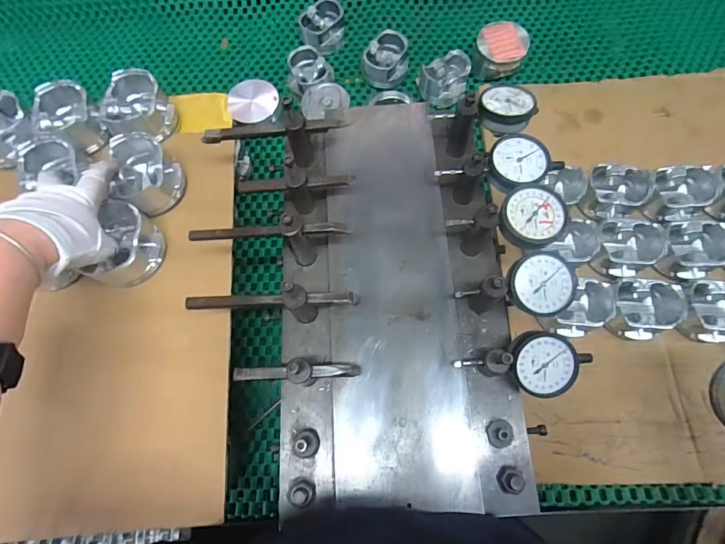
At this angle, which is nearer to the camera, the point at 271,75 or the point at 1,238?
the point at 1,238

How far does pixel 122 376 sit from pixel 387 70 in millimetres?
560

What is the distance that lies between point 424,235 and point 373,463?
0.216m

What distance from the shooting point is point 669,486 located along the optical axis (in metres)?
0.449

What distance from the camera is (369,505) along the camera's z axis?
316 mm

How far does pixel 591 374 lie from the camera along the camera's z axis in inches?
18.76

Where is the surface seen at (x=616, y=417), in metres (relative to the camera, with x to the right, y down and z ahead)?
(0.308, 0.177, 0.466)

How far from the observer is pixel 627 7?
0.702m

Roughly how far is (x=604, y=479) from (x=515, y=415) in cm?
21.4

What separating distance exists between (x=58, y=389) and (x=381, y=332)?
13.24 inches

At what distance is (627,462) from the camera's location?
1.467 feet

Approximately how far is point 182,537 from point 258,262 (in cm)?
40.6

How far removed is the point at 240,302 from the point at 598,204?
1.589ft

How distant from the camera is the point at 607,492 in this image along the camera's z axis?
1.458 ft

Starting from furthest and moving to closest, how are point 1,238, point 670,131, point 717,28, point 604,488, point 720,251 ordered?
point 717,28 > point 670,131 > point 720,251 > point 604,488 > point 1,238

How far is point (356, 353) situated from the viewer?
0.356m

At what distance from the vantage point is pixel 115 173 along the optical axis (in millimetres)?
409

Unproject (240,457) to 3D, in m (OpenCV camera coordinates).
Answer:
(-0.147, 0.224, 0.464)

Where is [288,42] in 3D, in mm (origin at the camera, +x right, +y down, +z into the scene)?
(-133, -414, 693)

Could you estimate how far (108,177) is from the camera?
39.9 centimetres

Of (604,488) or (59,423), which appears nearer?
(59,423)

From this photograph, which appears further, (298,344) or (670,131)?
(670,131)

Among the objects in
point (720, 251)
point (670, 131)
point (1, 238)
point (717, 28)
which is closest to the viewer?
point (1, 238)
